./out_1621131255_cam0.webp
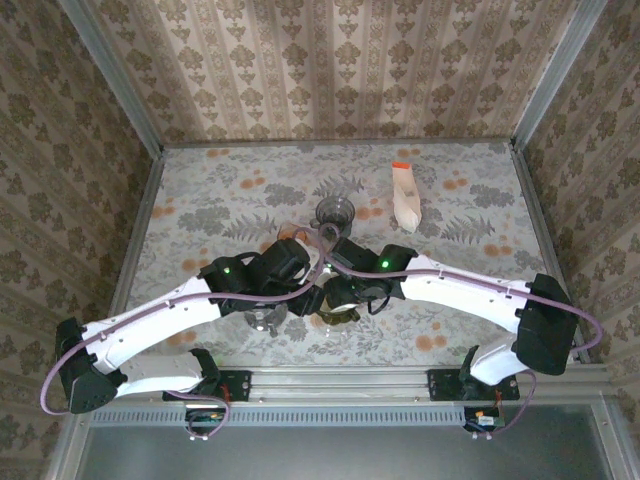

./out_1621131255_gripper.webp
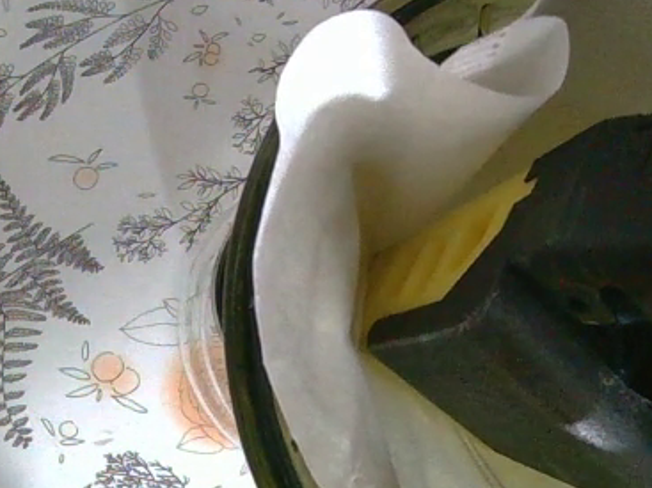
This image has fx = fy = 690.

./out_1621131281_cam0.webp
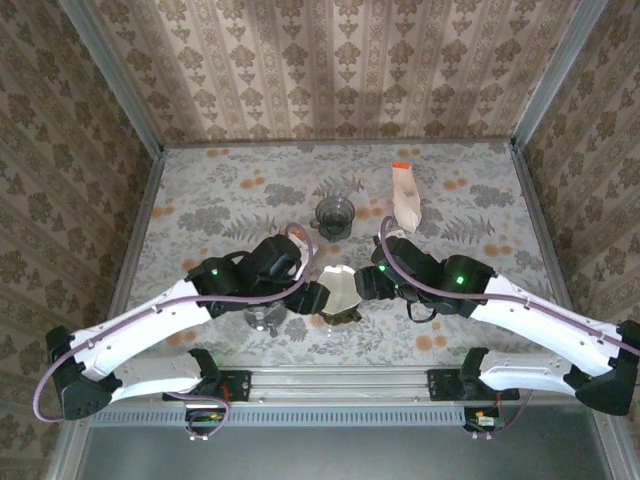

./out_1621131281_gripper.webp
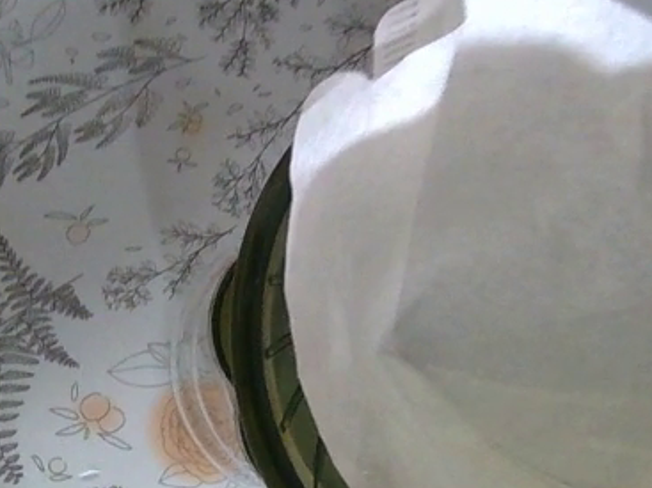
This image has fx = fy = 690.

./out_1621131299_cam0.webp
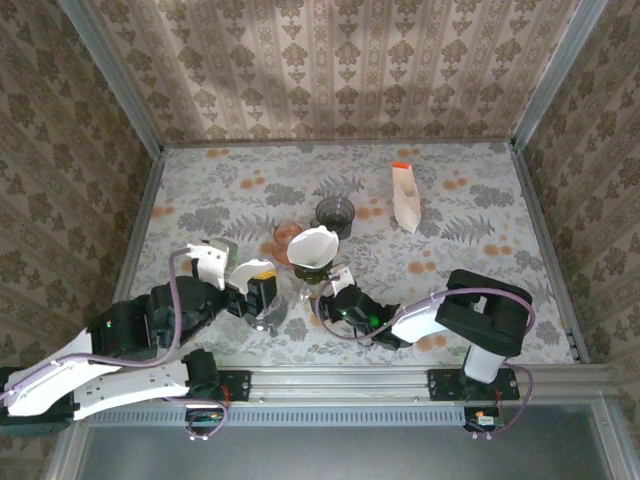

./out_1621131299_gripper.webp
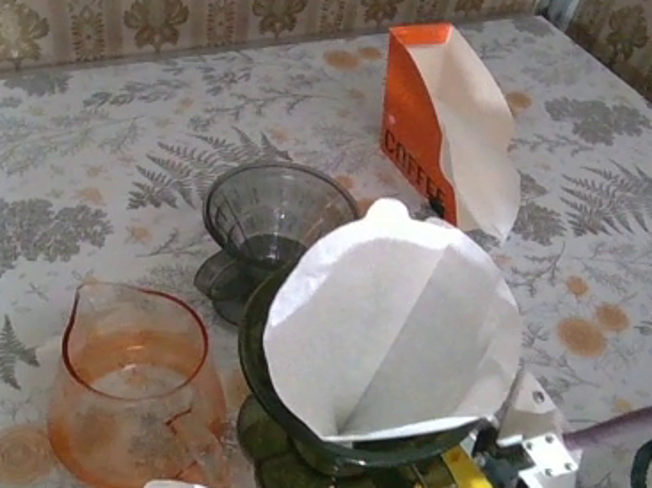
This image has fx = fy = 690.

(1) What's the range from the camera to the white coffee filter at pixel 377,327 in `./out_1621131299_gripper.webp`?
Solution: 0.299 metres
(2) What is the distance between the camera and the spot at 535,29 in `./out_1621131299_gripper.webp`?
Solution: 0.914 metres
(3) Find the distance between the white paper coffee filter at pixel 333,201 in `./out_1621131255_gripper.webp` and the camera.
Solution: 0.080 metres
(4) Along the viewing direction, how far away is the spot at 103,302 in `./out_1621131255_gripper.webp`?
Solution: 0.242 metres
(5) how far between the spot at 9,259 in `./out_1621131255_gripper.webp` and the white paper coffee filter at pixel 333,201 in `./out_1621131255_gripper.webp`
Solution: 0.191 metres
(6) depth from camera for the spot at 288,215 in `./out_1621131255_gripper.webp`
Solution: 0.077 metres
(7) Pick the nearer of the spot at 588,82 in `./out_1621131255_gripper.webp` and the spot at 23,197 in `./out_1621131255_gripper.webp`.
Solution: the spot at 588,82 in `./out_1621131255_gripper.webp`
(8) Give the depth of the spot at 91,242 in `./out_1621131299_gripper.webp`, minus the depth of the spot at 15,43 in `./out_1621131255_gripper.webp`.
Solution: 0.279 metres
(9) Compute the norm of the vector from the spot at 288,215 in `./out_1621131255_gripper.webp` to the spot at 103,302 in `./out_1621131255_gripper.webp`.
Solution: 0.183 metres
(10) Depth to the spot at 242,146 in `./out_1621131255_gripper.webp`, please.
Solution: 0.260 metres
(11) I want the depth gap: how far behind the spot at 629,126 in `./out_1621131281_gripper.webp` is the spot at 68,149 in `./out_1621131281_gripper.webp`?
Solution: 0.149 metres
